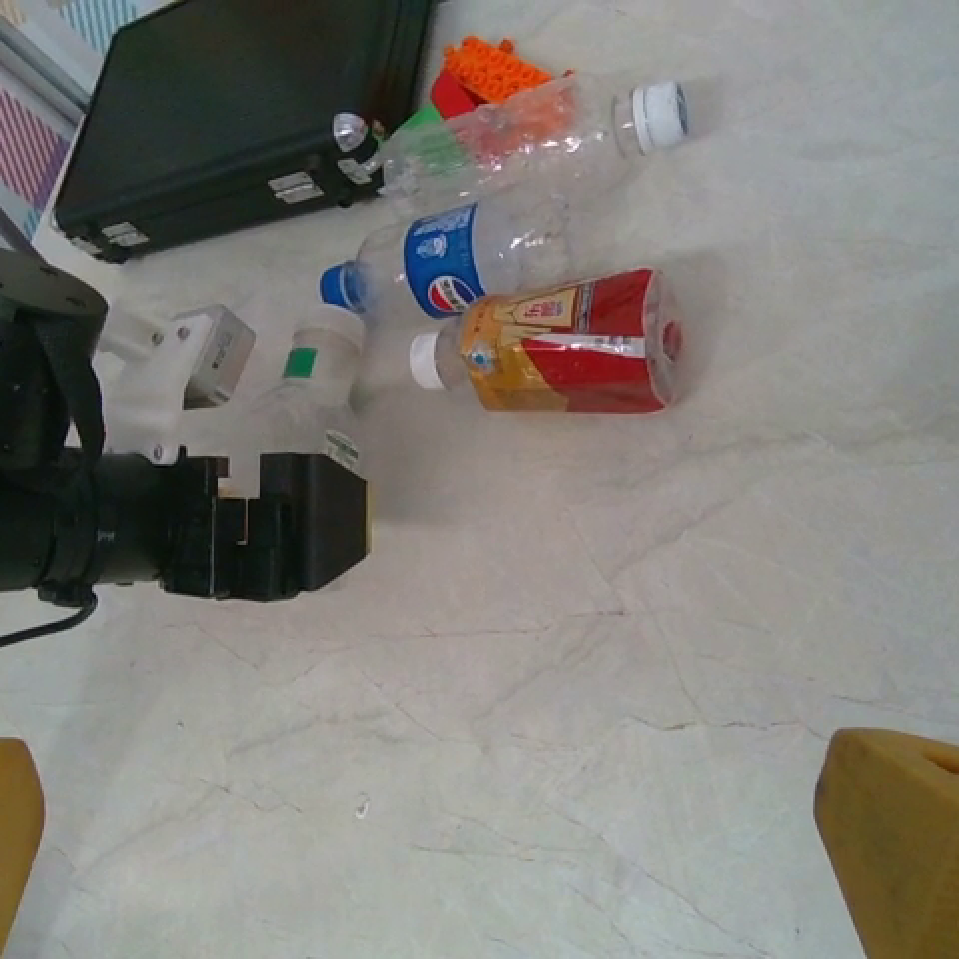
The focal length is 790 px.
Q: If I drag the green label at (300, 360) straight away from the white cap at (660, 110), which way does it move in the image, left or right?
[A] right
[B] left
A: [B] left
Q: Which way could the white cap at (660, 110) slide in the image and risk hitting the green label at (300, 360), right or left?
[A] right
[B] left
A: [B] left
